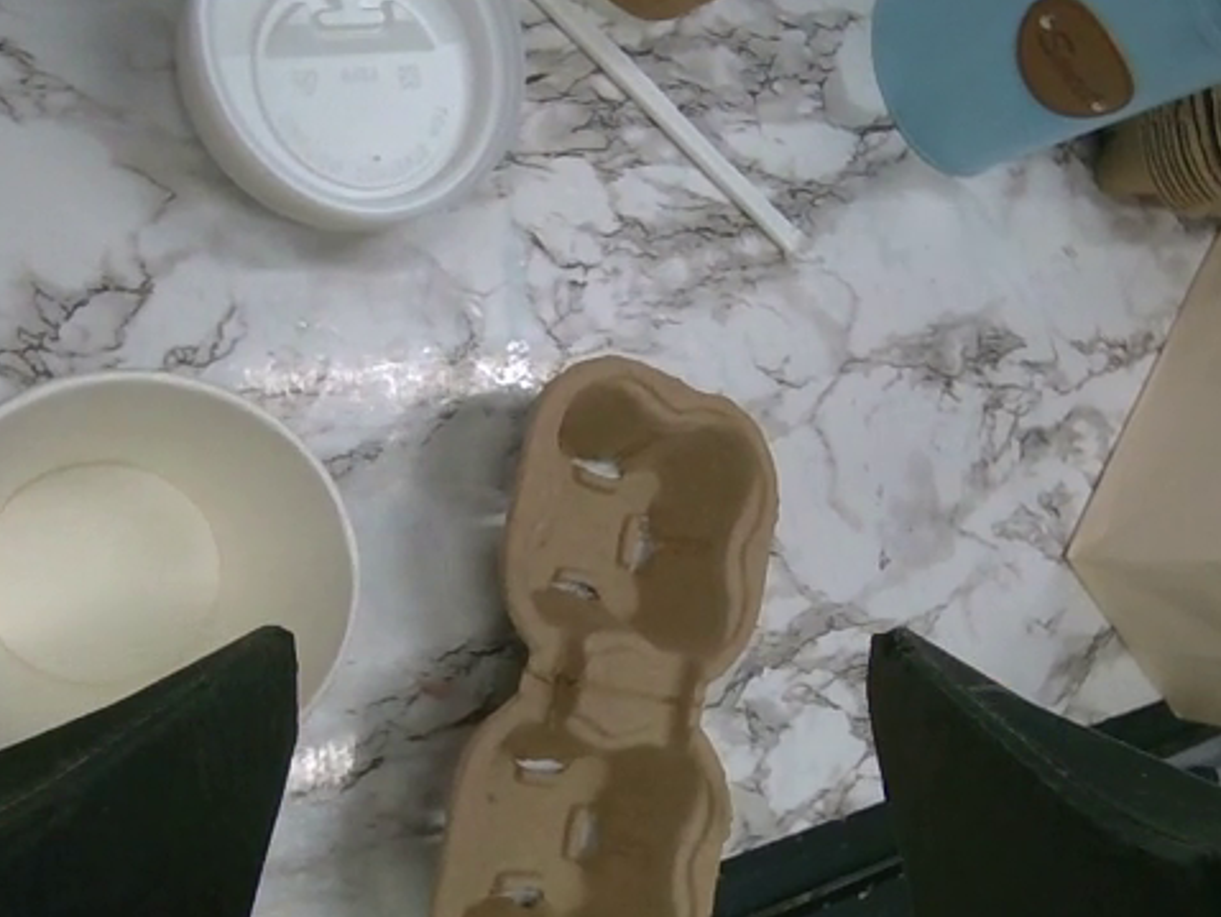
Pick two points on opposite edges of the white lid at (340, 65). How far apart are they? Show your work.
Physical size ≈ 9.6 cm
Endpoints: (180, 65), (524, 65)
Apparent size = 524 - 180 = 344 px
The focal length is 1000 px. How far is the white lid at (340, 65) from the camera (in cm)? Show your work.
Distance = focal length * physical size / apparent size = 1000 * 9.6 / 344 = 27.9 cm
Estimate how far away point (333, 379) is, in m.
0.32
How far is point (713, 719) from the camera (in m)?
0.40
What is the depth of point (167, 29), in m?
0.29
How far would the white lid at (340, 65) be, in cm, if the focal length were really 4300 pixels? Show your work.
Distance = focal length * physical size / apparent size = 4300 * 9.6 / 344 = 120.0 cm
